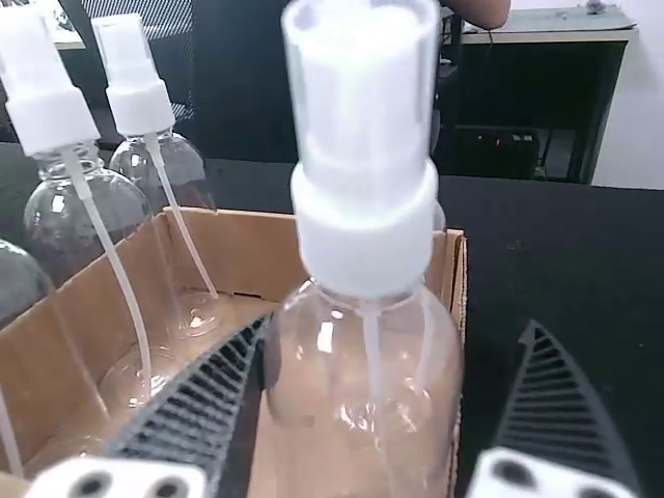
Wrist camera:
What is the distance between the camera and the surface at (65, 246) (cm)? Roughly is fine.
approx. 16 cm

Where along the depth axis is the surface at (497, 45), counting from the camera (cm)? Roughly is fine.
approx. 148 cm

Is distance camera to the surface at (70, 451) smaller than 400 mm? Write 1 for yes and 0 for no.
1

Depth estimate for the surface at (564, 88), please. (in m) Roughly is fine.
approx. 1.53 m

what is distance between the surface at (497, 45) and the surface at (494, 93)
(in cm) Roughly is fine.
approx. 16 cm

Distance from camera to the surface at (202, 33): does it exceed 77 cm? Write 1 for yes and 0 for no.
0

